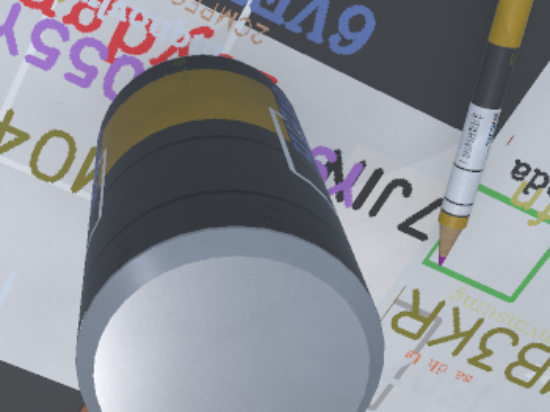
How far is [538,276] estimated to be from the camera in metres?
0.344

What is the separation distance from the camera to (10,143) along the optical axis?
0.972 ft

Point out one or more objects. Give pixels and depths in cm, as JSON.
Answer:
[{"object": "pen", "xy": [491, 88], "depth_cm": 30.0}, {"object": "can", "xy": [218, 281], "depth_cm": 18.7}]

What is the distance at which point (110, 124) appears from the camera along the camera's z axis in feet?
0.896

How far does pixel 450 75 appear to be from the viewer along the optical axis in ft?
1.005

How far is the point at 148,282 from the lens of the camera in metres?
0.185

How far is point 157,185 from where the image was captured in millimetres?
211

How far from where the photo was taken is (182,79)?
268 millimetres

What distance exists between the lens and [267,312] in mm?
192
